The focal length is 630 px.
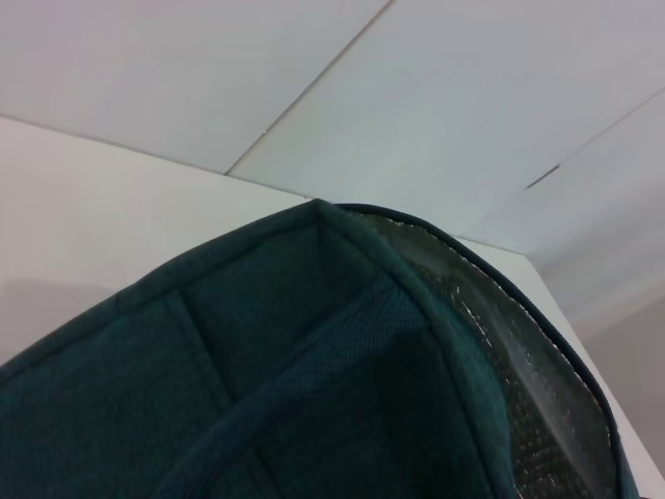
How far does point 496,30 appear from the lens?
0.468 m

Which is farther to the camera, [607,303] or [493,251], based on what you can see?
[607,303]

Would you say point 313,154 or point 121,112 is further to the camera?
point 313,154

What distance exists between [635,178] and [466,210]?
25.5cm

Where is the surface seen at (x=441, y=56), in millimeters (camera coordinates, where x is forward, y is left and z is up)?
(472, -86, 145)

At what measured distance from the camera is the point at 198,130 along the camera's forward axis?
17.85 inches

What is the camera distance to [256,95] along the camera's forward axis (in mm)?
440

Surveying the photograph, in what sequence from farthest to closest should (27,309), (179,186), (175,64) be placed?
(179,186), (175,64), (27,309)

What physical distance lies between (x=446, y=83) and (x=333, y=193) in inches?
5.86

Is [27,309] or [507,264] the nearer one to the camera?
[27,309]

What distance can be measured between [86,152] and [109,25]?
10.6cm

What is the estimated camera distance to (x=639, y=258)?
115.6cm

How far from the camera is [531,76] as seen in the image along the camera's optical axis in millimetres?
537

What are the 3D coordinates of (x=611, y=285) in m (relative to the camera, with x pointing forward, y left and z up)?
(1.270, -0.568, -0.065)

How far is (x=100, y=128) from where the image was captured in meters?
0.423

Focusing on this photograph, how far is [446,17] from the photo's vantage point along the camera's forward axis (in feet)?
1.432

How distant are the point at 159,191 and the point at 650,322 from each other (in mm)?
1278

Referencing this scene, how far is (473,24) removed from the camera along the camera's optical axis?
0.453 metres

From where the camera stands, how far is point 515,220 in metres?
0.807

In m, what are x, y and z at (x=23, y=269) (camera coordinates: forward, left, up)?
(0.354, 0.167, -0.010)

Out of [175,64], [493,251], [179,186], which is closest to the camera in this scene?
[175,64]

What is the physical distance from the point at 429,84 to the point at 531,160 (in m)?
0.225

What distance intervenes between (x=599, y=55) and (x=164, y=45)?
1.218 feet
